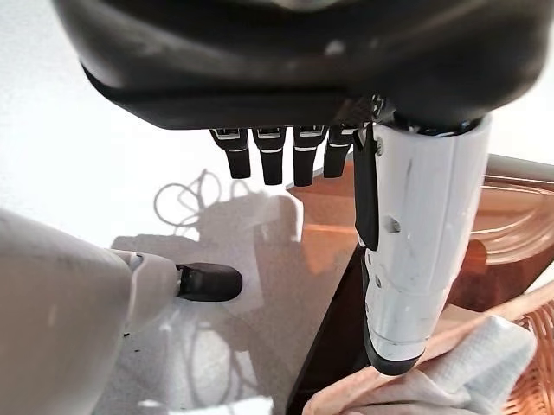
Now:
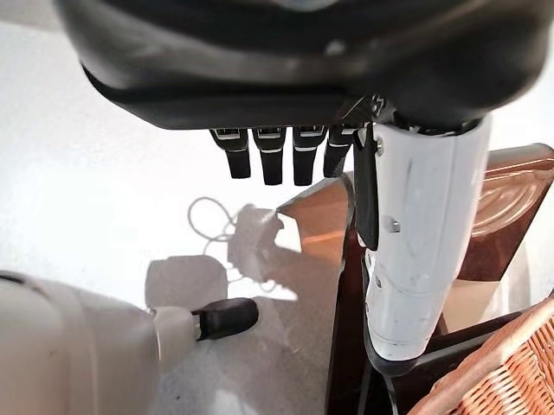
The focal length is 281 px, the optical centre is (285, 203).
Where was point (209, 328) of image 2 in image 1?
[188, 286]
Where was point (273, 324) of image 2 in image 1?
[255, 302]
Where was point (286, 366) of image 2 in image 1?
[258, 347]
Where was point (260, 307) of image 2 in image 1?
[245, 281]
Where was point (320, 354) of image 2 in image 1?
[295, 344]
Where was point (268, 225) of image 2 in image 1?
[275, 200]
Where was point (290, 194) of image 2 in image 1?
hidden
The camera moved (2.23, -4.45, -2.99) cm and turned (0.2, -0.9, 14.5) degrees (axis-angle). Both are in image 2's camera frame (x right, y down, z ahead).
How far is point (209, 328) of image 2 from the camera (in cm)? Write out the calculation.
In image 1: (188, 286)
Lens distortion: small
Without the rotation = (188, 286) rotated by (-0.2, 0.9, -14.5) degrees = (217, 308)
Parallax in y = 308 − 328 = -20 px
Pixels from centre = 308 − 203 = 105 px
Depth = (focal length × move down − pixels from centre × move ahead) ÷ parallax = (281 × (-4.45) − 105 × (-2.99)) ÷ (-20) = (-1250.45 − (-313.95)) ÷ (-20) = -936.5 ÷ (-20) = 46.8 cm
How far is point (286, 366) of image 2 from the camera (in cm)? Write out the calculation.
In image 1: (258, 347)
Lens distortion: small
Without the rotation = (258, 347) rotated by (-0.2, 0.9, -14.5) degrees = (299, 350)
Parallax in y = 350 − 366 = -16 px
Pixels from centre = 350 − 203 = 147 px
Depth = (focal length × move down − pixels from centre × move ahead) ÷ parallax = (281 × (-4.45) − 147 × (-2.99)) ÷ (-16) = (-1250.45 − (-439.53)) ÷ (-16) = -810.92 ÷ (-16) = 50.7 cm
